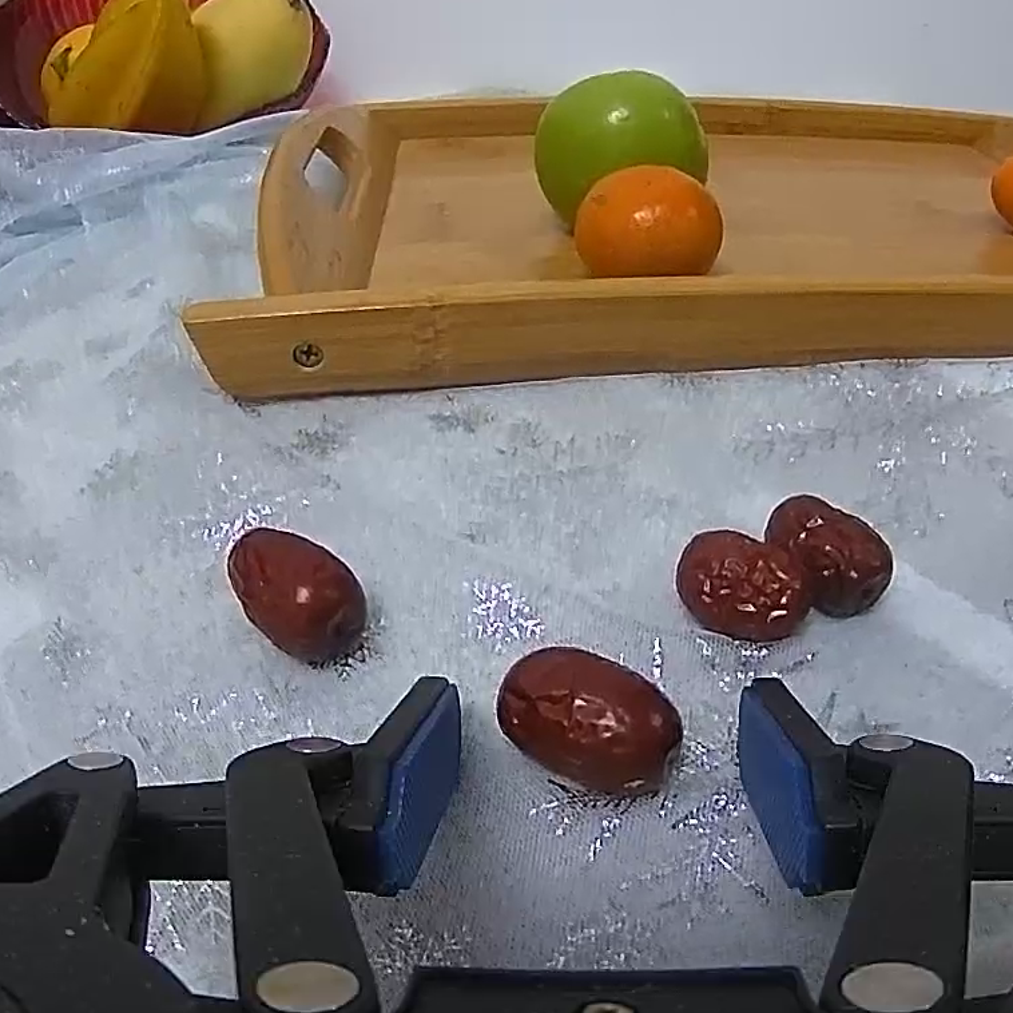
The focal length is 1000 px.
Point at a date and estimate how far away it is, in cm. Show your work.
Position in the image: (588, 719)
Edge pixels: (503, 683), (672, 760)
Apparent span = √((672 - 503)² + (760 - 683)²) = 186 px
Actual span ≈ 3.1 cm
Depth = focal length × actual span / apparent span = 1000 × 3.1 / 186 = 16.7 cm
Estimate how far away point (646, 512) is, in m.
0.221
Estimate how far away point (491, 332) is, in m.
0.252
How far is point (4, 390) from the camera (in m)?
0.271
